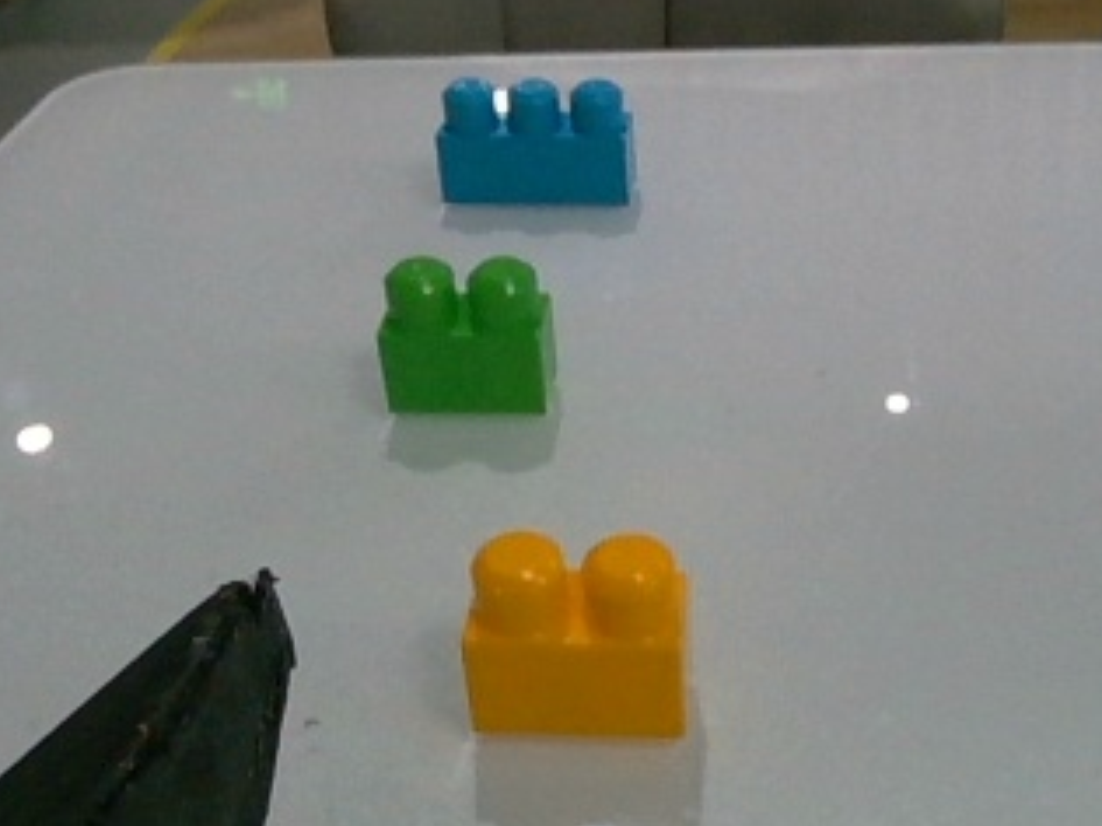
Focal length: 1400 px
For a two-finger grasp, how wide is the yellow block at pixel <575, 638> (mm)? About 63 millimeters, judging by the image.
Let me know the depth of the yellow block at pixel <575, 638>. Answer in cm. 39.5 centimeters.
